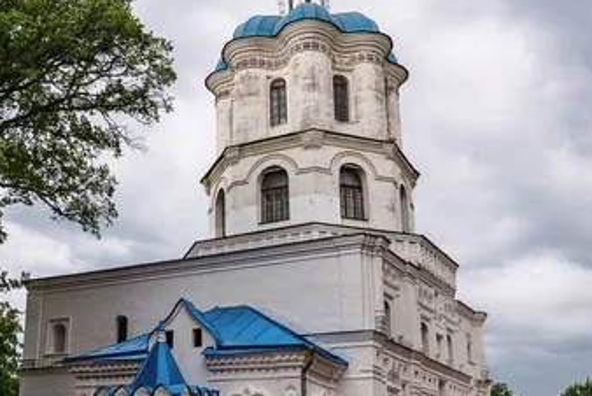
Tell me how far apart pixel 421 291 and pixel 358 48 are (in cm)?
976

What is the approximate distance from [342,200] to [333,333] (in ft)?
20.2

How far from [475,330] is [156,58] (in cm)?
2066

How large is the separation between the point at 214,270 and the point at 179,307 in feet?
14.0

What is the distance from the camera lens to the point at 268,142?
2905 cm

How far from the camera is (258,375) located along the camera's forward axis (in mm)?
21097

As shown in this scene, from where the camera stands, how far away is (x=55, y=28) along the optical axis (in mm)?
21741

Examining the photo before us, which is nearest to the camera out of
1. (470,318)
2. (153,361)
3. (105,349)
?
(153,361)

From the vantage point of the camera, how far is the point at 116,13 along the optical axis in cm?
2263

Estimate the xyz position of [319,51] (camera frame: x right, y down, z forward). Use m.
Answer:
(0.88, -5.56, 30.04)

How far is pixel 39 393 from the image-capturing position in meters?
28.1

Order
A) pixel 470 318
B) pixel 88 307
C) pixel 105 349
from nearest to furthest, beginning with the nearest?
1. pixel 105 349
2. pixel 88 307
3. pixel 470 318

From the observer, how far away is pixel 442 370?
29.6 metres

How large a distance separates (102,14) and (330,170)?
33.0ft

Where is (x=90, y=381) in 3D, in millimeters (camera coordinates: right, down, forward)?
(-6331, 5633, 23556)

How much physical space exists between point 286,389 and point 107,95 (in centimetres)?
1098

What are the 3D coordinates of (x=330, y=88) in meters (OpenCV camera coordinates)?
(1.27, -4.15, 29.94)

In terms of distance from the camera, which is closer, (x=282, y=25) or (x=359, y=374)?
(x=359, y=374)

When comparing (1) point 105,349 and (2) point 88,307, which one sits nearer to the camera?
(1) point 105,349

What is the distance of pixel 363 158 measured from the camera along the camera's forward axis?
95.5 feet

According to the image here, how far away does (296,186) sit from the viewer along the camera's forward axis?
28.2 metres

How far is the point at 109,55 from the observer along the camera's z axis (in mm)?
23934
